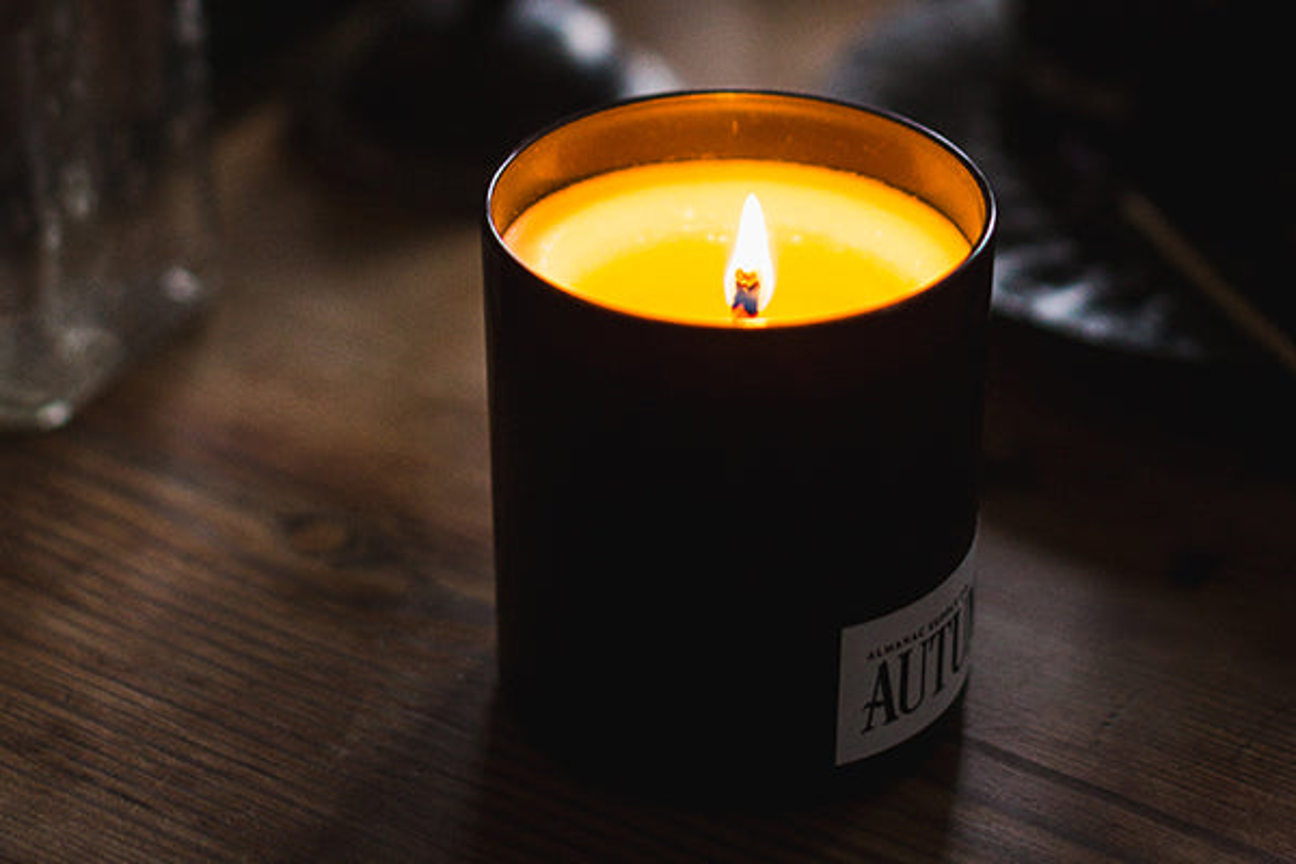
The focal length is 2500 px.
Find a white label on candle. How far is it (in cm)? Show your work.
Pixel: (903, 668)
Opposite edges: (837, 763), (975, 545)
Span in the image = √((975 − 837)² + (763 − 545)²) = 258 px
Physical span ≈ 4.1 cm
Depth = focal length × physical span ÷ span in the image = 2500 × 4.1 ÷ 258 = 39.7 cm
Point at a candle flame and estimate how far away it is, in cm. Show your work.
Pixel: (750, 264)
Opposite edges: (746, 316), (754, 195)
Span in the image = √((754 − 746)² + (316 − 195)²) = 121 px
Physical span ≈ 2.0 cm
Depth = focal length × physical span ÷ span in the image = 2500 × 2.0 ÷ 121 = 41.3 cm
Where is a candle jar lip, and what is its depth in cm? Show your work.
Pixel: (748, 150)
Opposite edges: (497, 171), (990, 189)
Span in the image = √((990 − 497)² + (189 − 171)²) = 493 px
Physical span ≈ 8.0 cm
Depth = focal length × physical span ÷ span in the image = 2500 × 8.0 ÷ 493 = 40.6 cm
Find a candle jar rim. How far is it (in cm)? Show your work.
Pixel: (757, 141)
Opposite edges: (510, 154), (981, 171)
Span in the image = √((981 − 510)² + (171 − 154)²) = 471 px
Physical span ≈ 7.8 cm
Depth = focal length × physical span ÷ span in the image = 2500 × 7.8 ÷ 471 = 41.4 cm
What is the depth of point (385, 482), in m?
0.49
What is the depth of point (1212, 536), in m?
0.47
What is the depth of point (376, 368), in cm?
52.9
